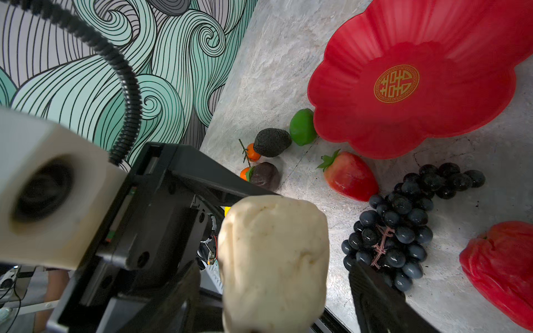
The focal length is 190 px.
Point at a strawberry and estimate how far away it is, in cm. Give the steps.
Position in the image: (350, 175)
Opposite edges: (332, 188), (365, 163)
Size in pixels = √((365 − 332)² + (188 − 163)²) = 41 px
True size ≈ 5.5 cm
Depth = focal length × true size / size in pixels = 190 × 5.5 / 41 = 25.5 cm
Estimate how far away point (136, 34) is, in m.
0.54
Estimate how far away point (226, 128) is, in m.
0.60
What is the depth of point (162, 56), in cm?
59.6
